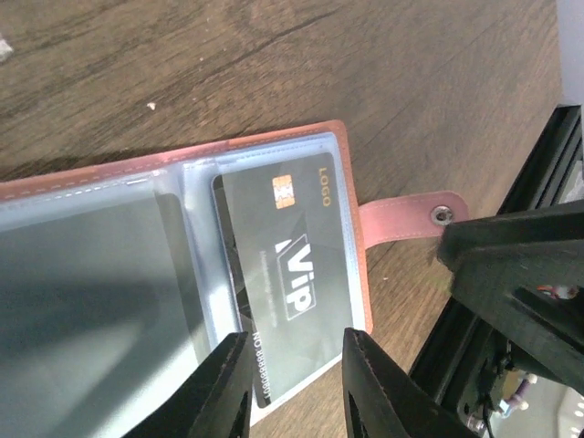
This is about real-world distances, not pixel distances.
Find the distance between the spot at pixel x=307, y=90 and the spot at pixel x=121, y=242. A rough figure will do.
About 91 millimeters.
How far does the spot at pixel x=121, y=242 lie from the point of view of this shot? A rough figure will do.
About 95 millimeters.
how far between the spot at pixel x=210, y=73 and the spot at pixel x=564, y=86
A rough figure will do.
About 467 millimeters.
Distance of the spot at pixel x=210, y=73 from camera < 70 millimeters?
No.
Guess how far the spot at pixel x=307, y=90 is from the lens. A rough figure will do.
About 143 millimeters.
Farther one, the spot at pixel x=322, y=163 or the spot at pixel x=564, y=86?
The spot at pixel x=564, y=86.
